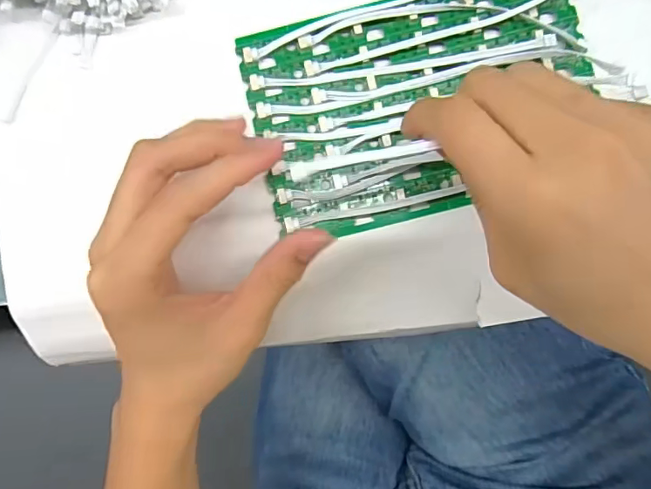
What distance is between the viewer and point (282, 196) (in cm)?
26.9

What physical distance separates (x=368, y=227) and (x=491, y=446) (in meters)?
0.202

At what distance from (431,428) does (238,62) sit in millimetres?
292

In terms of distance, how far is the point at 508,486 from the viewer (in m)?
0.366

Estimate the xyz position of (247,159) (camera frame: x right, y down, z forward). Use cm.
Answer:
(-3.2, -3.4, 20.2)

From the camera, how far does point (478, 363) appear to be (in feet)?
1.166

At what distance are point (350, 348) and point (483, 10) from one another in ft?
0.824

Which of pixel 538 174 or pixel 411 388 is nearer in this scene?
pixel 538 174

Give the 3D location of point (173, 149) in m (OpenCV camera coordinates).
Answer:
(-0.064, -0.040, 0.211)

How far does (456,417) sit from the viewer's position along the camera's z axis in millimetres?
370

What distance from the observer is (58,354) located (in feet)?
1.020

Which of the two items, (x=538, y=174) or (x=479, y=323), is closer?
(x=538, y=174)

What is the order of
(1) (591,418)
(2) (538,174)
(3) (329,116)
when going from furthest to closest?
(1) (591,418)
(3) (329,116)
(2) (538,174)

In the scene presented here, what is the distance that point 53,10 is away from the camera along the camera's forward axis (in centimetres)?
26.7

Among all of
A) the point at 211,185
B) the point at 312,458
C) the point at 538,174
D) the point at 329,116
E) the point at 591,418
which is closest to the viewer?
the point at 538,174

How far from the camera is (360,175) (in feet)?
0.881

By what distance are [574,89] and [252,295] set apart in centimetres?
14.8

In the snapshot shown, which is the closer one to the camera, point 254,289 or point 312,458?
point 254,289

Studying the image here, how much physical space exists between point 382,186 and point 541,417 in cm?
21.5

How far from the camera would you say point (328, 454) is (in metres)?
0.407

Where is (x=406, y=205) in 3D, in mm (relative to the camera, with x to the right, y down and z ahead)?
(44, -21, 269)

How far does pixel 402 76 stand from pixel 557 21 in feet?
0.294

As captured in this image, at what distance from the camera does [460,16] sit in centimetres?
27.1
